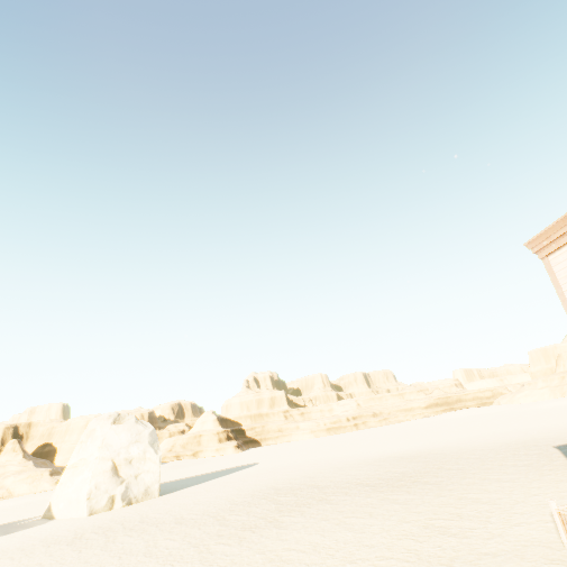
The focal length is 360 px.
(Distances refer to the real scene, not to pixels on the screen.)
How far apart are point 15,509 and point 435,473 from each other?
44106mm

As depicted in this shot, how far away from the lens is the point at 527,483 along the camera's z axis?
15632 mm

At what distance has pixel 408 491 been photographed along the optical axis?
716 inches

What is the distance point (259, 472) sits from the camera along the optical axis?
37.8 m

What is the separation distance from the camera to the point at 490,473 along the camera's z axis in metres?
18.9

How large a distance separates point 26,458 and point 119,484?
163 ft

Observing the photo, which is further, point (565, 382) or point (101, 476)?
point (565, 382)

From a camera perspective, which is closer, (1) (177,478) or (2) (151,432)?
(2) (151,432)

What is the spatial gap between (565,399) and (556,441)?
168ft

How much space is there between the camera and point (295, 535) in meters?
14.4

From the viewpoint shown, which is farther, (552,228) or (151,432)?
(151,432)

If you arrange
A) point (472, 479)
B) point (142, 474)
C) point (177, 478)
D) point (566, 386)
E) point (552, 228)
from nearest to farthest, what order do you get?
point (552, 228) < point (472, 479) < point (142, 474) < point (177, 478) < point (566, 386)

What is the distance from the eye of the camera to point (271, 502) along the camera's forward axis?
21.5 m

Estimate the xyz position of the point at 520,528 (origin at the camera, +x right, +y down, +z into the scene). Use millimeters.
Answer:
(7197, 7311, 10841)

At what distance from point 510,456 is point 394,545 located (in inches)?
627

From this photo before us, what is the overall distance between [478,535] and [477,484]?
7.16m

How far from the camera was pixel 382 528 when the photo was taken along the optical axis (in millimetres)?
13272

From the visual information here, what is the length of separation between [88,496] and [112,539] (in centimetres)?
1162

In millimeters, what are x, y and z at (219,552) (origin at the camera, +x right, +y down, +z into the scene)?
(-2189, 9643, 13962)

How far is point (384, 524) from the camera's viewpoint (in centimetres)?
1360

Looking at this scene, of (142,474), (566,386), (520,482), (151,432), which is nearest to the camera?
(520,482)

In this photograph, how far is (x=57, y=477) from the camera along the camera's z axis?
2314 inches

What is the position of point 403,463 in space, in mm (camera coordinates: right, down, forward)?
(9227, 13371, 27441)
